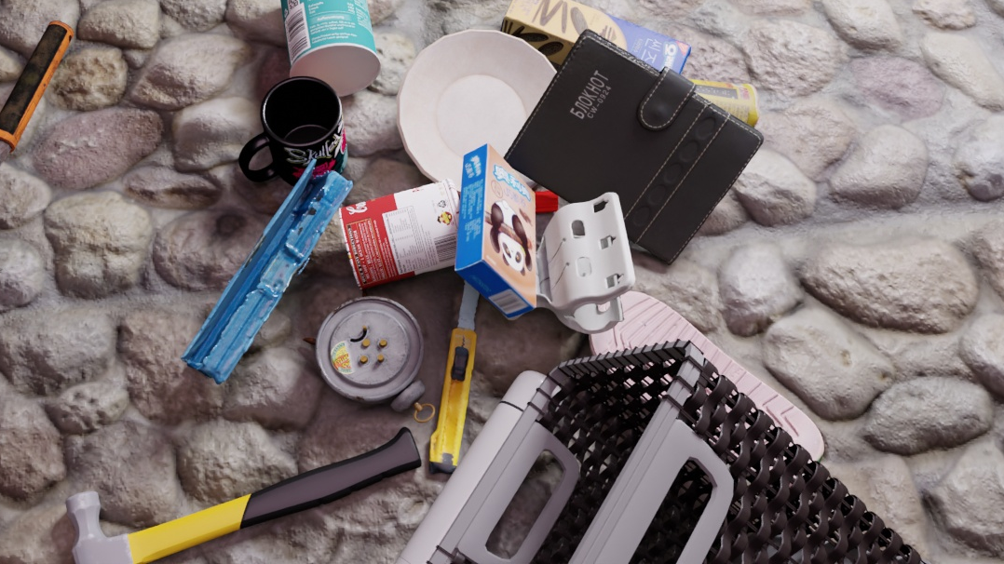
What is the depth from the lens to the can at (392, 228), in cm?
85.5
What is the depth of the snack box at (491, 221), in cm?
81.9
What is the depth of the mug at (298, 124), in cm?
89.4
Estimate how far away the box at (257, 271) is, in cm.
83.6
